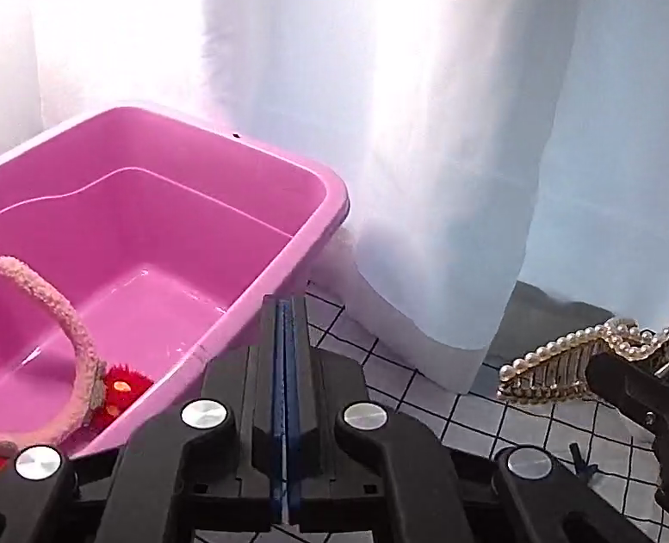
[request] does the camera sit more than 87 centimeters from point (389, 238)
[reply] Nope
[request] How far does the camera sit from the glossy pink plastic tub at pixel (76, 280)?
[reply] Approximately 47.0 centimeters
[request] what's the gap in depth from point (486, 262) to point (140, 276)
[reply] Approximately 15.6 centimeters
